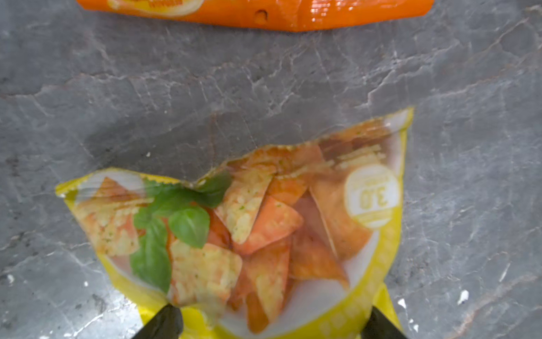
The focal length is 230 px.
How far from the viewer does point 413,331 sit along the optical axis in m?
0.15

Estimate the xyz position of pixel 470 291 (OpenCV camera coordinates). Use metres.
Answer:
(0.138, 0.078, 0.155)

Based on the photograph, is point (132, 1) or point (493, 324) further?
point (493, 324)

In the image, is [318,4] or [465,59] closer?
[318,4]

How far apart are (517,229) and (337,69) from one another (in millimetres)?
161

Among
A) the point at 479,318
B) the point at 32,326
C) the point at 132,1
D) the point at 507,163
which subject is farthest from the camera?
the point at 479,318

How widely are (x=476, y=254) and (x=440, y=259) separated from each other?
0.092 ft

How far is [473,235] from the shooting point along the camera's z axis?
0.15 metres

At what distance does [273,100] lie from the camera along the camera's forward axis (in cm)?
11.0

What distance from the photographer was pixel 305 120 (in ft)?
0.38

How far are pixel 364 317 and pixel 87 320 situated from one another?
132 mm

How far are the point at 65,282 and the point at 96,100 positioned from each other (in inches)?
3.24

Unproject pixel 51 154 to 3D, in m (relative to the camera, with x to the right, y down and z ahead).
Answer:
(-0.092, -0.006, 0.099)

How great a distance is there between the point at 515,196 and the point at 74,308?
0.852ft

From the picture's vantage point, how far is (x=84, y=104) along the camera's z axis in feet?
0.32

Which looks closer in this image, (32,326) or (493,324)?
(32,326)

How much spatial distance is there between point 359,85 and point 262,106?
0.05m

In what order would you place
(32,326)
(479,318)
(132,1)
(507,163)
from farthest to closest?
(479,318) > (507,163) > (32,326) > (132,1)

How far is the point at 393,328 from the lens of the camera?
6.9 centimetres

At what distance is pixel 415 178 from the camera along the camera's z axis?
13.1cm

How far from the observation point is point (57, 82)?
95mm

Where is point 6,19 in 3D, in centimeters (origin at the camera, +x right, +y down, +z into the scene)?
(-9.7, -5.1, 8.9)

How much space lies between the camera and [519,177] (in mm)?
144
